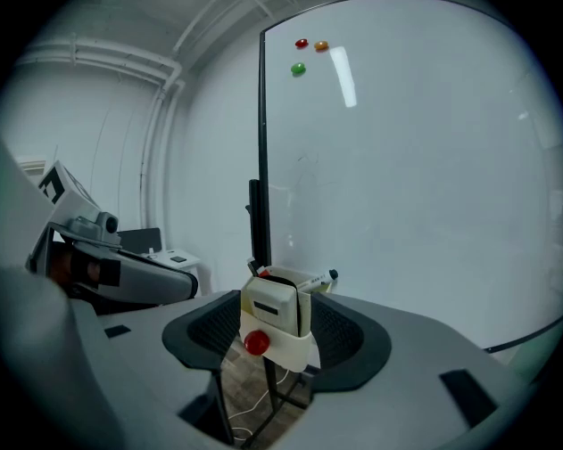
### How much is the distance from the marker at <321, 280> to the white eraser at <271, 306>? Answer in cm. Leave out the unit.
8.6

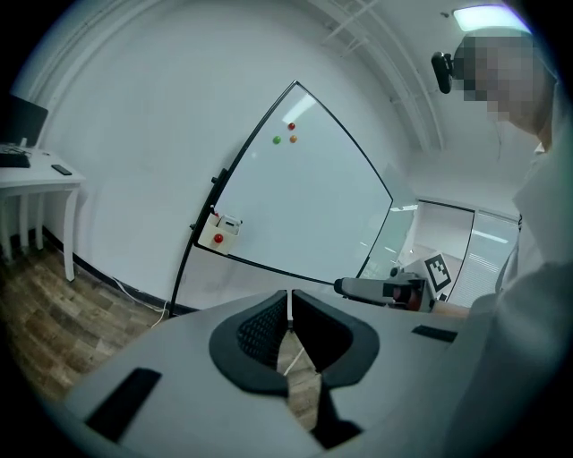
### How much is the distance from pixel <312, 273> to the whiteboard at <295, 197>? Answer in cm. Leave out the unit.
47.7

